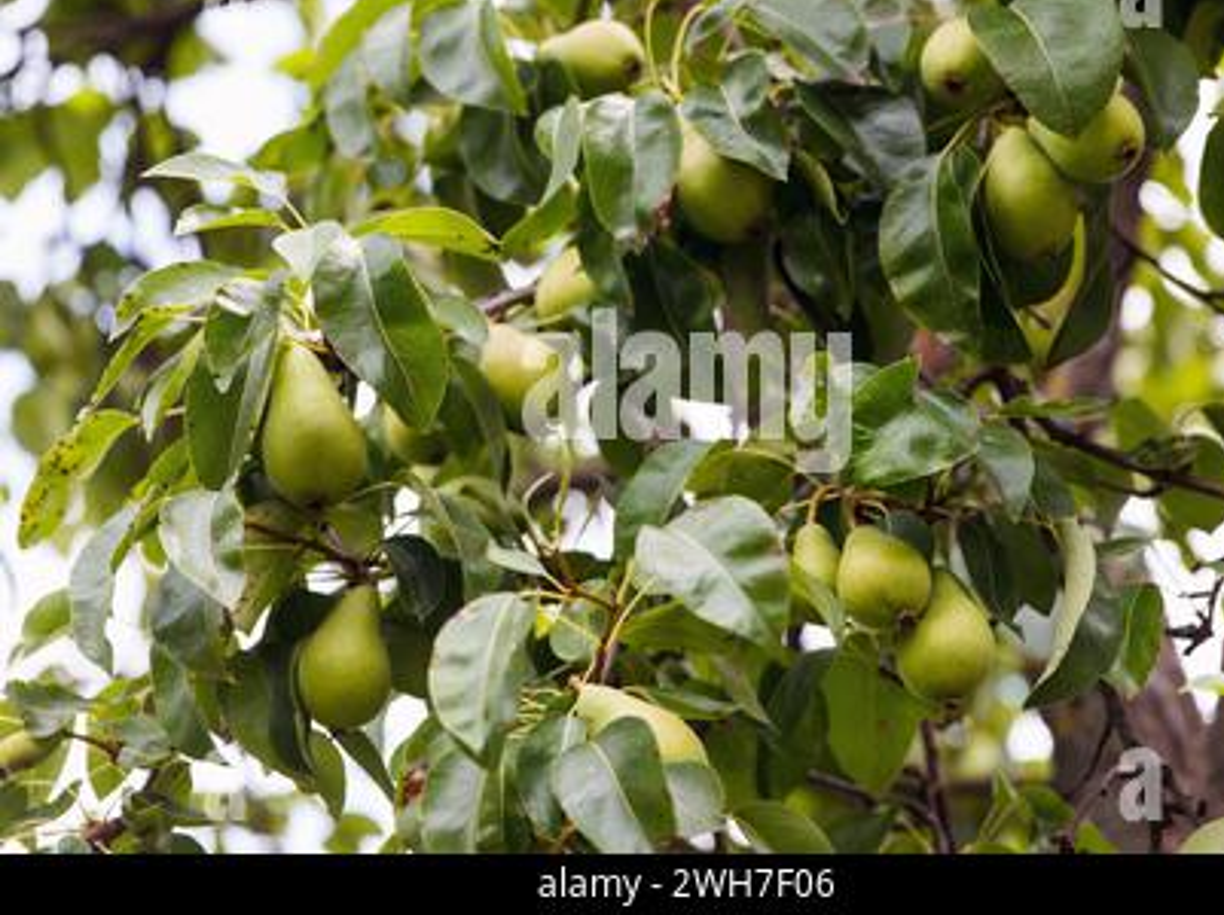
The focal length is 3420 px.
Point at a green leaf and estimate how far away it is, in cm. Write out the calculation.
Pixel: (233, 401)
Endpoints: (202, 486), (279, 285)
Size in pixels = √((279 - 202)² + (486 - 285)²) = 215 px
True size ≈ 9.4 cm
Distance from the camera = focal length × true size / size in pixels = 3420 × 9.4 / 215 = 149.5 cm
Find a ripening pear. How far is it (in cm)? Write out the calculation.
Pixel: (309, 434)
Endpoints: (291, 343), (325, 504)
Size in pixels = √((325 - 291)² + (504 - 343)²) = 165 px
True size ≈ 7.2 cm
Distance from the camera = focal length × true size / size in pixels = 3420 × 7.2 / 165 = 149.2 cm
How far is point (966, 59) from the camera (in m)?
1.635
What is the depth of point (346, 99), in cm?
187.9
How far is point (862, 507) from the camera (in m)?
1.571
